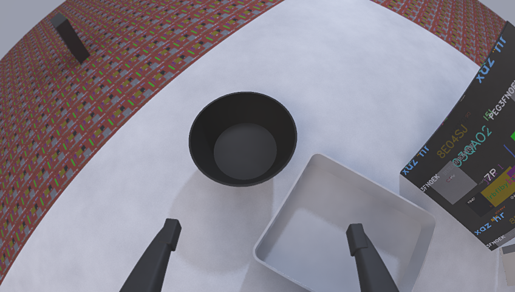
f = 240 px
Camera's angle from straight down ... 28 deg
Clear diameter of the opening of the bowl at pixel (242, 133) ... 3.0 in
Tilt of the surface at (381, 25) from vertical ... 90 deg
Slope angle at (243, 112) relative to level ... 60 deg
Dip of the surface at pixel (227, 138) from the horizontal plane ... 0 deg
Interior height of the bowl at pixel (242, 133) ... 1.0 in
